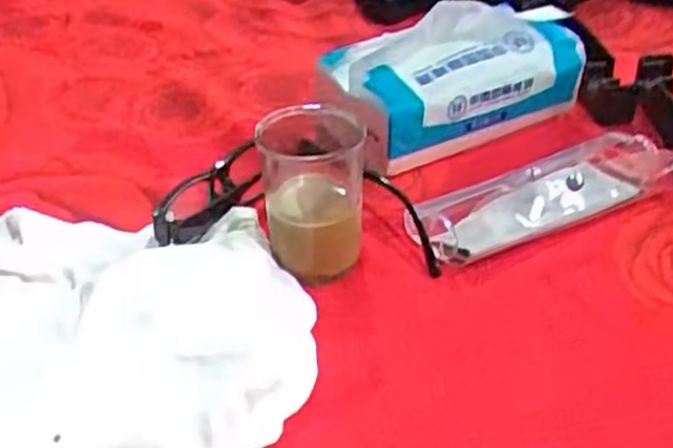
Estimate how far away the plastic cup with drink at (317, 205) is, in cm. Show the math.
Edges: (301, 105), (328, 282)
Real size ≈ 9.5 cm
Size in the image = √((328 − 301)² + (282 − 105)²) = 179 px
Focal length ≈ 780 px
Depth = focal length × real size / size in the image = 780 × 9.5 / 179 = 41.4 cm
